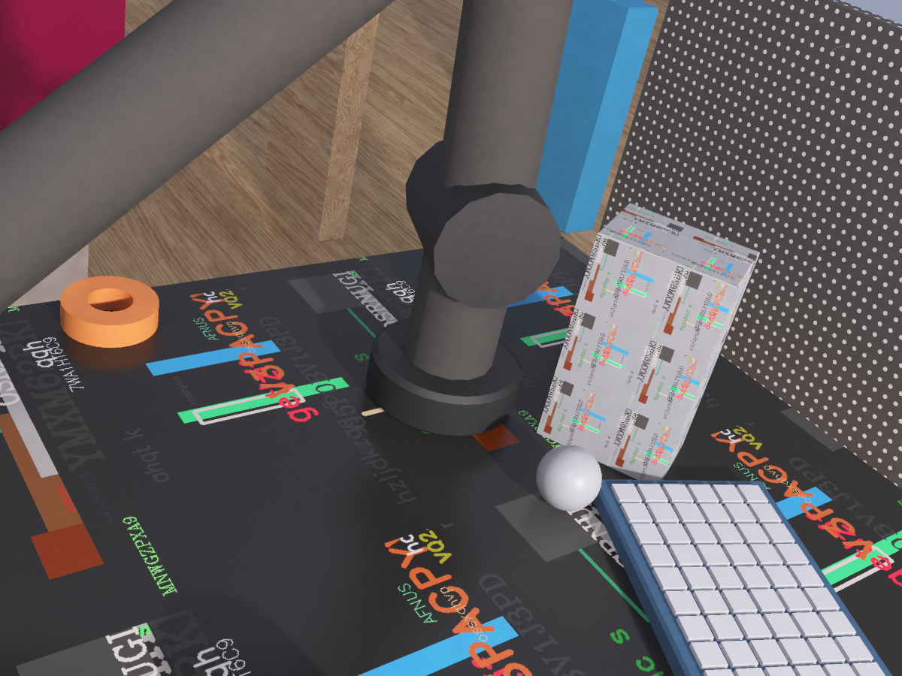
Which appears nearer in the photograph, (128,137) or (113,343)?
(128,137)

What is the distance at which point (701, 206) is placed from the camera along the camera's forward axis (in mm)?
984

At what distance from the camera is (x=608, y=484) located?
68.2cm

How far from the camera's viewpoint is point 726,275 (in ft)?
2.084

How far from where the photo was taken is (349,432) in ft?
2.286

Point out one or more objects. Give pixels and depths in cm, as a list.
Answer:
- box (644, 340): 66.8 cm

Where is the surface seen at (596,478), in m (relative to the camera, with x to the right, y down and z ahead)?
(0.093, 0.090, 0.653)

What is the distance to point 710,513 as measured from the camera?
0.672 metres

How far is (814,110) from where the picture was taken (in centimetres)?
86.8

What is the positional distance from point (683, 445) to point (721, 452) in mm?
30

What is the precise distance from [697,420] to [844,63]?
0.321 metres

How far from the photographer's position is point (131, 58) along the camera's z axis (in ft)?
1.556

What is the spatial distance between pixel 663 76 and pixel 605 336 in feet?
1.372

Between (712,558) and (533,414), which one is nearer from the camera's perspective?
(712,558)

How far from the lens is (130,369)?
2.322 ft

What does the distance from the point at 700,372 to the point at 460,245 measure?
17.6 centimetres

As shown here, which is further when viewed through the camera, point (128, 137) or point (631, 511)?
point (631, 511)

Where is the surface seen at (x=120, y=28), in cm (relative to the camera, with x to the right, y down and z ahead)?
(-78.5, -73.5, 242.3)
